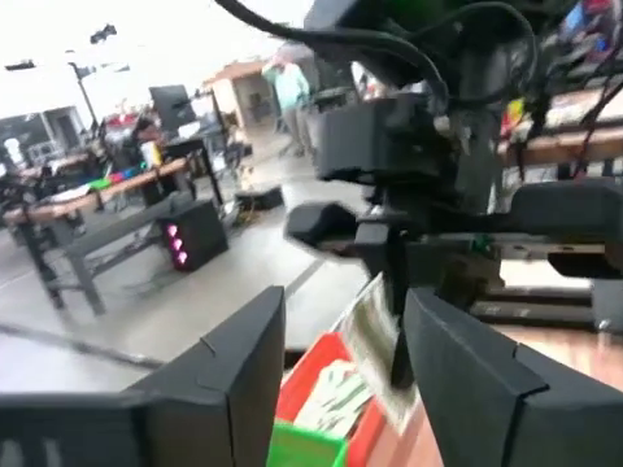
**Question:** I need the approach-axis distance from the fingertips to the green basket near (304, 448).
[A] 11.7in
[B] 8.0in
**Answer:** B

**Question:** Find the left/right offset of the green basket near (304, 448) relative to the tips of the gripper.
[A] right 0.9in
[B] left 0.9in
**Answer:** B

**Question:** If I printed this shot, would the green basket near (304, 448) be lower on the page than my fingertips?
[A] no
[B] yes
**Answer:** B

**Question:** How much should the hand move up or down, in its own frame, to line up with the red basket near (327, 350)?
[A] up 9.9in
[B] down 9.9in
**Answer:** B

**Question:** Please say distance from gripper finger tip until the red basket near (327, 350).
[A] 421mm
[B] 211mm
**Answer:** A

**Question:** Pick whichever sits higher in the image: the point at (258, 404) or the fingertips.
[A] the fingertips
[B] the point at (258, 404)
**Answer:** A

